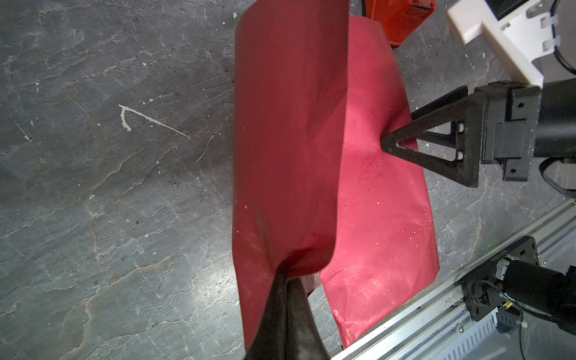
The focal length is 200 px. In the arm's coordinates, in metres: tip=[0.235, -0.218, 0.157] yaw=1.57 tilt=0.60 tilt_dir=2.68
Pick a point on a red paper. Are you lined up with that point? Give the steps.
Red paper: pixel (382, 265)
Spot straight below the gripper: (248, 226)
Error right in the image: about 0.119 m
Error up in the image: about -0.028 m
Image right, in the arm's axes = (cos(yaw), sin(yaw)) = (cos(1.57), sin(1.57)) = (0.001, 1.000)
Image up, in the arm's axes = (-sin(yaw), cos(yaw)) = (-1.000, 0.001)
Move = error right * image right + error up * image up = 0.119 * (0.001, 1.000) + (-0.028) * (-1.000, 0.001) = (0.028, 0.119) m
New position = tip + move = (0.235, -0.218) + (0.028, 0.119) = (0.263, -0.099) m
Length of the move = sqrt(0.028^2 + 0.119^2) = 0.122 m
Lined up (within 0.02 m)? 0.122 >= 0.02, so no
